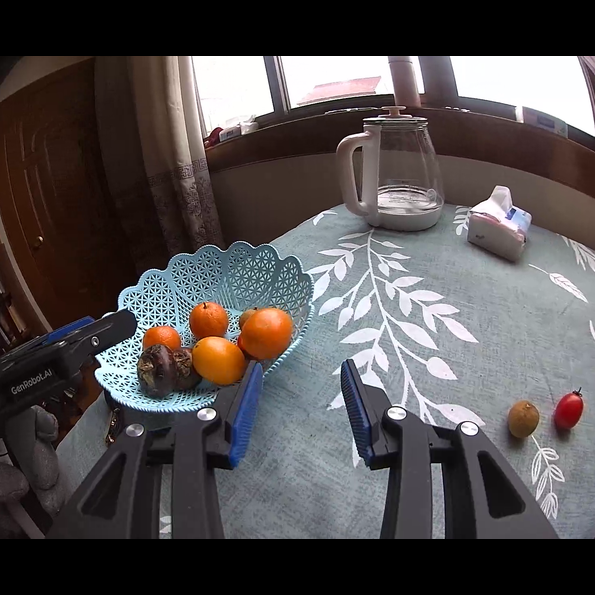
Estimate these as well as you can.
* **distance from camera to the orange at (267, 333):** 17.4 cm
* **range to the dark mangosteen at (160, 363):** 16.5 cm
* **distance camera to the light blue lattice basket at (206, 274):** 29.4 cm
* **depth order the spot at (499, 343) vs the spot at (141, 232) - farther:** the spot at (141, 232)
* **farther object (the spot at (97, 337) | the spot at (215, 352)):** the spot at (215, 352)
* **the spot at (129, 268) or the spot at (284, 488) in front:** the spot at (284, 488)
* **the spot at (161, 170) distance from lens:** 83.2 cm
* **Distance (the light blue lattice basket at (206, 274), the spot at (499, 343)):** 33.0 cm
